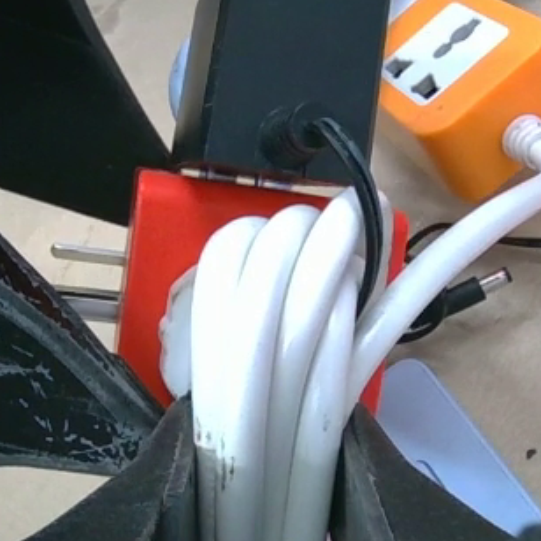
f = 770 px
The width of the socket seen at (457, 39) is 3 centimeters.
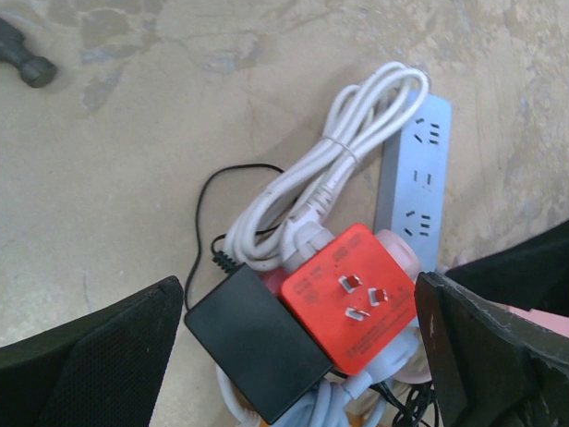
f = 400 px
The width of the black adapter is 4 centimeters.
